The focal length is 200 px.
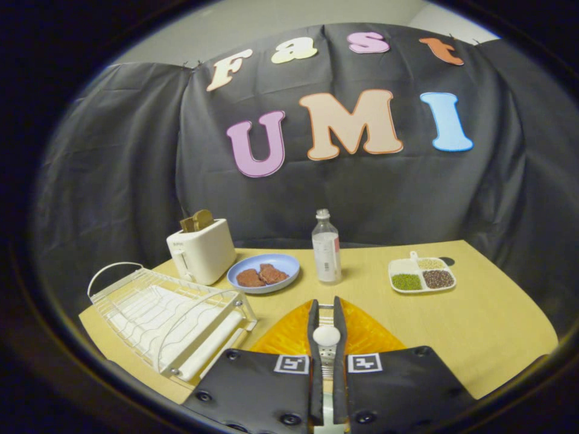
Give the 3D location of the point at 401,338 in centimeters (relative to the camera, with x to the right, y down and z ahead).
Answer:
(17.4, 23.3, 22.7)

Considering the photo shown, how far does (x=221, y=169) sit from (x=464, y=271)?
1.031 meters

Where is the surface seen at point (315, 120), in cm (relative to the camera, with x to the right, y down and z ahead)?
(8.4, -43.4, 68.6)

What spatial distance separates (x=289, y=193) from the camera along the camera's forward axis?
796mm

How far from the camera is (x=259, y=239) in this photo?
90.3 cm

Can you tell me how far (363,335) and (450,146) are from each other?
791 mm

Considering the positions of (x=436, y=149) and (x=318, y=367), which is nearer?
(x=318, y=367)

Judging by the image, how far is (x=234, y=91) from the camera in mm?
779

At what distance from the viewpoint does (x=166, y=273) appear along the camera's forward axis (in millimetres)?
634

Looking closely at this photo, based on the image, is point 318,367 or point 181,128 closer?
point 318,367

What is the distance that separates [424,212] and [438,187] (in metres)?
0.124

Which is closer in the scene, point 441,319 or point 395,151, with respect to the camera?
point 441,319

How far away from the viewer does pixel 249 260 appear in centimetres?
60.9

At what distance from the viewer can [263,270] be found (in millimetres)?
536

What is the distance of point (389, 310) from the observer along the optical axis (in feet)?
1.005

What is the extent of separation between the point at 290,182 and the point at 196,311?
620mm

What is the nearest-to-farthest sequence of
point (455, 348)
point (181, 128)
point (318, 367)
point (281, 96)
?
point (318, 367) < point (455, 348) < point (281, 96) < point (181, 128)

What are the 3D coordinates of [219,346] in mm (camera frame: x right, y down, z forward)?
(-132, 241, 245)

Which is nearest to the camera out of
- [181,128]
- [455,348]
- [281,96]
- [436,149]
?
[455,348]

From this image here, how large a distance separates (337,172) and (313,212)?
0.205m

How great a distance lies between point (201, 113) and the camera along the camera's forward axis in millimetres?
868

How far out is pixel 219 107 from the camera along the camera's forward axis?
0.822m

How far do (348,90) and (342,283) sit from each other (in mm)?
796
